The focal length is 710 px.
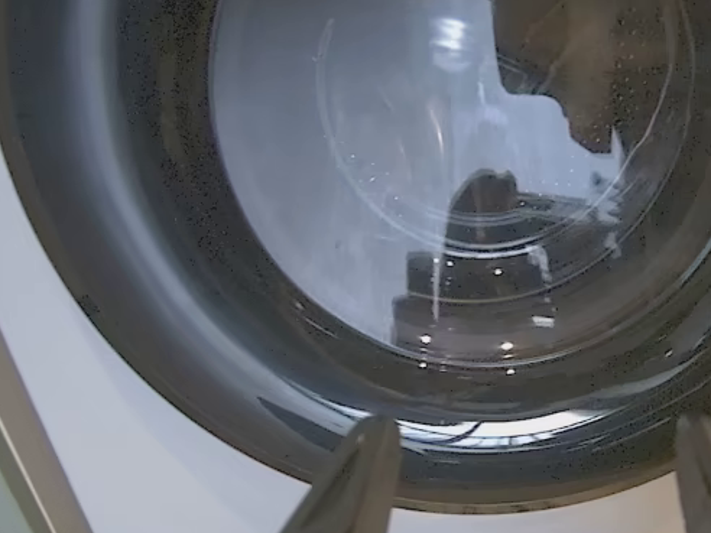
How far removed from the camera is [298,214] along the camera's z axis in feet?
1.422

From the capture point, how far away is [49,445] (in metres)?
0.519

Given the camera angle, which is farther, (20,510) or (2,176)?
(20,510)

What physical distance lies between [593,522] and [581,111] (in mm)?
313

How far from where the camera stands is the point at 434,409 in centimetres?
44.1

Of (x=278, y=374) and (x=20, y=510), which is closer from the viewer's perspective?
(x=278, y=374)

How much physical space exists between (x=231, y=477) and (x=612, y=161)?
328 mm

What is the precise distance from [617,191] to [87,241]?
286mm

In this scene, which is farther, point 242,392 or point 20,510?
point 20,510

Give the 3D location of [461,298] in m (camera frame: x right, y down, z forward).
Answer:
(0.065, 0.020, 0.441)

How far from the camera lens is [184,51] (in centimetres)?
39.1

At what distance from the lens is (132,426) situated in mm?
495

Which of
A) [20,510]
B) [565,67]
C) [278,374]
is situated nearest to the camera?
[565,67]

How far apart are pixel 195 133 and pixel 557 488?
0.300 meters

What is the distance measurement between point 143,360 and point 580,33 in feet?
0.982

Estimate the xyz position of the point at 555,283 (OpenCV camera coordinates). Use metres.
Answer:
(0.122, 0.010, 0.429)

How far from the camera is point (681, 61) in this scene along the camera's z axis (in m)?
0.360

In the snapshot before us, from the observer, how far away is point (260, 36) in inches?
15.55

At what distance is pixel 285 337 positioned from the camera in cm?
44.1

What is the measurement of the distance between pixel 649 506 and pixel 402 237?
0.934ft

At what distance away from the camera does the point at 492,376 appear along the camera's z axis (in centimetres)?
43.9

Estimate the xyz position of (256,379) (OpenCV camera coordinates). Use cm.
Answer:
(-5.7, 6.8, 44.2)

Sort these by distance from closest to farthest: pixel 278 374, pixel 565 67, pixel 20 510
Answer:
pixel 565 67
pixel 278 374
pixel 20 510
